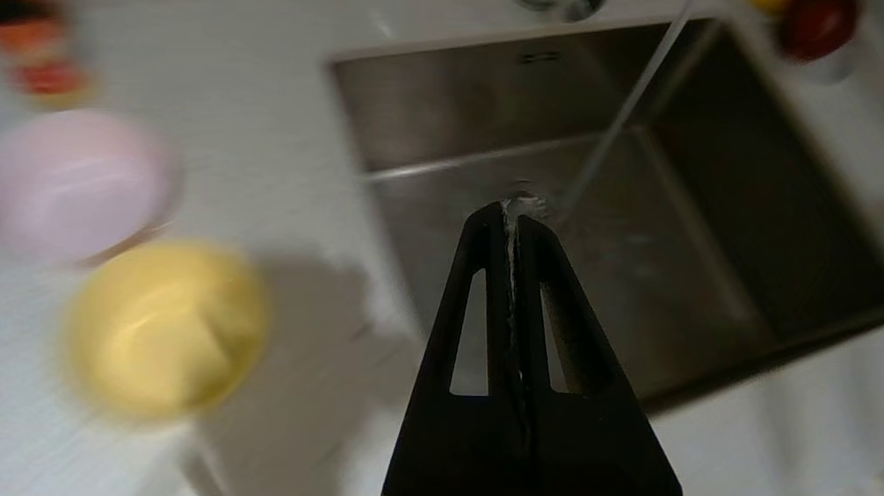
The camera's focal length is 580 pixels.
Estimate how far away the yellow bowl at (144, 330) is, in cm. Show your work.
Real size ≈ 13.5 cm
Edges: (67, 330), (268, 330)
Size in pixels = 268 - 67 = 201 px
Distance = focal length * real size / size in pixels = 580 * 13.5 / 201 = 39.0 cm
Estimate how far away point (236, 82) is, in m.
0.551
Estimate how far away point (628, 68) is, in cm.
71.2
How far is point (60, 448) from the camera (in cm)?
37.7
